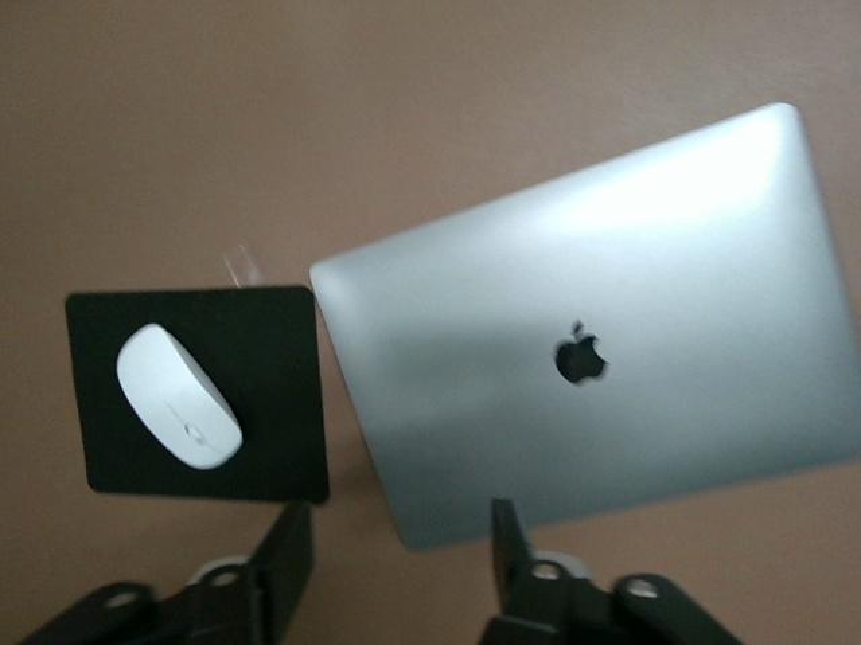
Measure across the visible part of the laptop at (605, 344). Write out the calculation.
Actual span ~ 21.1 cm
Endpoints: (549, 181), (658, 499)
Span in pixels = sqrt((658 - 549)**2 + (499 - 181)**2) = 336 px
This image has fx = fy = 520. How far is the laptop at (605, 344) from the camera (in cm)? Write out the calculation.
Distance = focal length * actual span / span in pixels = 520 * 21.1 / 336 = 32.7 cm
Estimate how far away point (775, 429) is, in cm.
31.0
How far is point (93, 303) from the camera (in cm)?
39.5
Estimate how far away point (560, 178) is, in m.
0.315
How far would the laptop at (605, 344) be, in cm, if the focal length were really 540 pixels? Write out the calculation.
Distance = focal length * actual span / span in pixels = 540 * 21.1 / 336 = 33.9 cm
